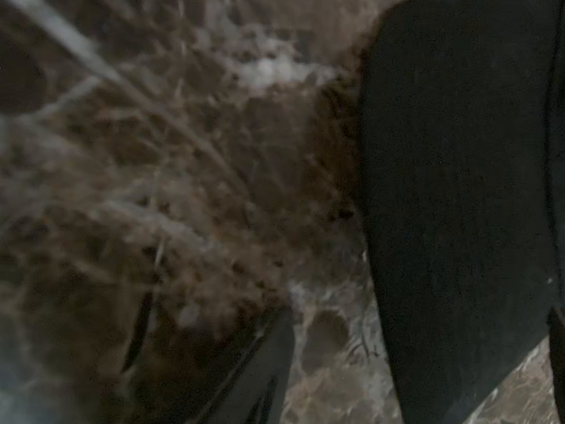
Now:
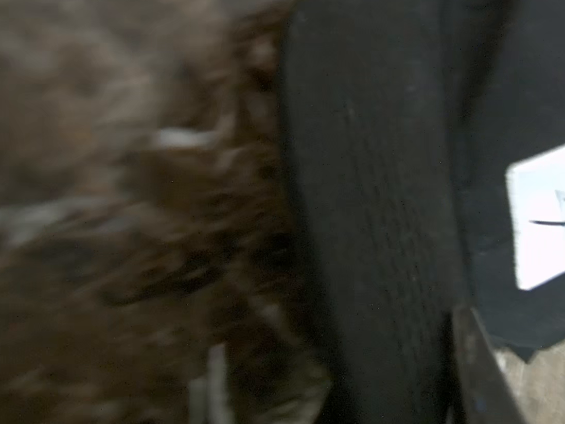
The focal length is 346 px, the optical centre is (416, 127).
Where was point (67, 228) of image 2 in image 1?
[338, 84]
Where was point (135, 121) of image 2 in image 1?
[371, 35]
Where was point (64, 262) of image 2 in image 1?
[335, 102]
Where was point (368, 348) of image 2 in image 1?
moved
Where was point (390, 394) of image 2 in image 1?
moved
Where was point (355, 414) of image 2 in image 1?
on the gripper
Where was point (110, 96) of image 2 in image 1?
[363, 18]
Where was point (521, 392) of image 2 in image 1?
out of view
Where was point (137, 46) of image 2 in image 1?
out of view
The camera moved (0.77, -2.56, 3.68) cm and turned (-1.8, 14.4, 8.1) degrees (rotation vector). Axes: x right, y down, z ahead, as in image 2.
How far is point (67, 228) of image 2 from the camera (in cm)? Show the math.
In image 1: (338, 84)
Lens distortion: small, but non-square pixels can throw off triangulation
Depth by eye ≈ 5.7 cm
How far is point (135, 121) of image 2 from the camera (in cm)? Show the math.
In image 1: (371, 35)
Lens distortion: small
Corrected for the turn = (371, 35) rotated by (1.8, -14.4, -8.1) degrees = (262, 30)
Parallax in x = 262 - 135 = 127 px
Pixels from centre = 262 - 416 = -154 px
Depth = (focal length · move right - pixels from centre · move ahead) / parallax = (346 · 0.77 - (-154) · 3.68) / 127 = (266.42 - (-566.72)) / 127 = 833.14 / 127 = 6.6 cm
